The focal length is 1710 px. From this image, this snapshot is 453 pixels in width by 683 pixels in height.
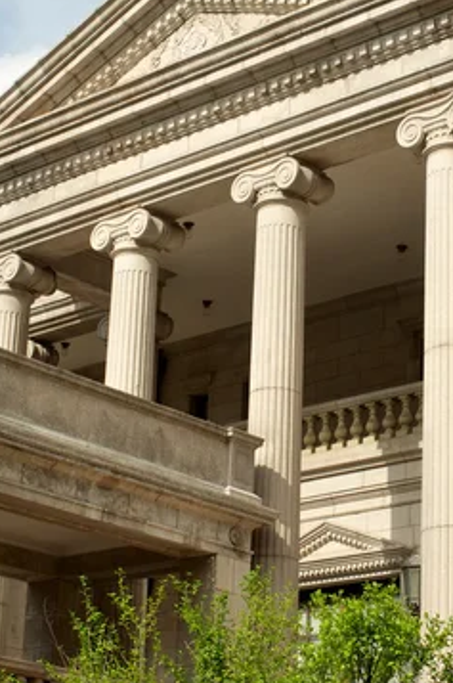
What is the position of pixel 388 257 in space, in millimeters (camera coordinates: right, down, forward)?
(3073, -1591, 32262)

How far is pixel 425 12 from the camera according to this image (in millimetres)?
25073

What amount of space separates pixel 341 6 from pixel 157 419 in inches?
269

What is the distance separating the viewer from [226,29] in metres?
28.7

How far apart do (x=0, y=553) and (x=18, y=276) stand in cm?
666

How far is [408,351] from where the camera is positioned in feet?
107

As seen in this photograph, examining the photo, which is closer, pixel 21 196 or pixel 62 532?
pixel 62 532

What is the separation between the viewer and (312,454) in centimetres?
3009

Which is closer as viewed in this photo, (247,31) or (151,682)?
(151,682)

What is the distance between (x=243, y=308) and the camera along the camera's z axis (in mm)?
35316

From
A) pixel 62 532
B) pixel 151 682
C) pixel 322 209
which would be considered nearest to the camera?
pixel 151 682

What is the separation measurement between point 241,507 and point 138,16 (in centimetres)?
977

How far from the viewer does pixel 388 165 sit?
28009mm

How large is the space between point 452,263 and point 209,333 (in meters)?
12.8

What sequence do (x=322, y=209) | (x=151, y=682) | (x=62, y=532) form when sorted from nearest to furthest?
(x=151, y=682)
(x=62, y=532)
(x=322, y=209)

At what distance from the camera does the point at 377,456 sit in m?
29.1

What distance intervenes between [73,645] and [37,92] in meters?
10.3

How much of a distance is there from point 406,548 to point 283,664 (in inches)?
436

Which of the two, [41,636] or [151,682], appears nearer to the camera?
[151,682]

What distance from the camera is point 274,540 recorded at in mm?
25105

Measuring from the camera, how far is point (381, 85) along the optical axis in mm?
25676

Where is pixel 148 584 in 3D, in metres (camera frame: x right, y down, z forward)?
(-1.41, 4.35, 30.66)

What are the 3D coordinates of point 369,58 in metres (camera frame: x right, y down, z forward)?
(2.17, -4.29, 25.88)
